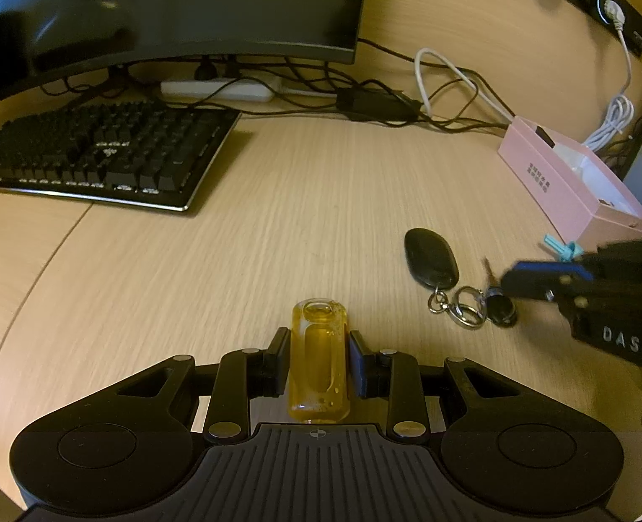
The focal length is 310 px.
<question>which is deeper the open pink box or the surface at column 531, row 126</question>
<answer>the surface at column 531, row 126</answer>
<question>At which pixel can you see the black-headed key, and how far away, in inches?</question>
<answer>column 500, row 308, 7.8 inches</answer>
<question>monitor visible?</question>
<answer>yes</answer>
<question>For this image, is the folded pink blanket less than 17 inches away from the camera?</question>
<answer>I can't tell, because I don't see any folded pink blanket.</answer>
